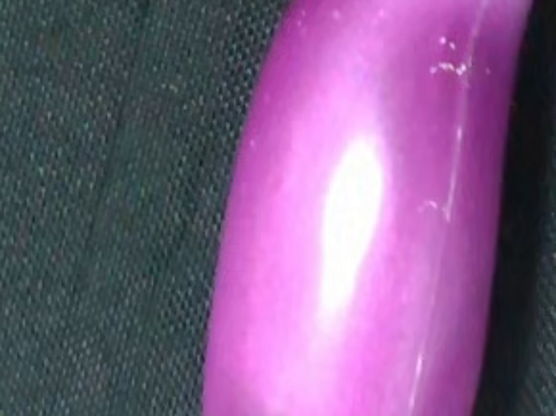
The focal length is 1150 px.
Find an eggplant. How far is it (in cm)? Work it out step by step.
Pixel: (380, 232)
Edge pixels: (238, 143), (502, 203)
Span in the image = sqrt((502 - 238)**2 + (203 - 143)**2) = 271 px
Actual span ~ 4.6 cm
Depth = focal length * actual span / span in the image = 1150 * 4.6 / 271 = 19.5 cm
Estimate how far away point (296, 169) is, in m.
0.191
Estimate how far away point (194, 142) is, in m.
0.235
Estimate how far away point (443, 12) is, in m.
0.188
